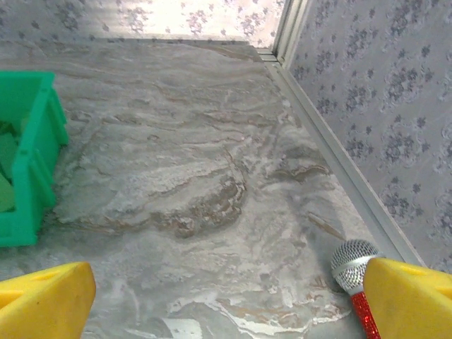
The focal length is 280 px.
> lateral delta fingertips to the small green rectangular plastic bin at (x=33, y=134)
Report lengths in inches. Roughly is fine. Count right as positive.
-7
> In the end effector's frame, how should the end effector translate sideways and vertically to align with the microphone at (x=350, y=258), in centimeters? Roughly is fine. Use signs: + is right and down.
11, 11
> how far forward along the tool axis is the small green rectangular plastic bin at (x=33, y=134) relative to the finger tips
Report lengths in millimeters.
164
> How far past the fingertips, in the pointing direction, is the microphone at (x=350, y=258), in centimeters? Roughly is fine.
12
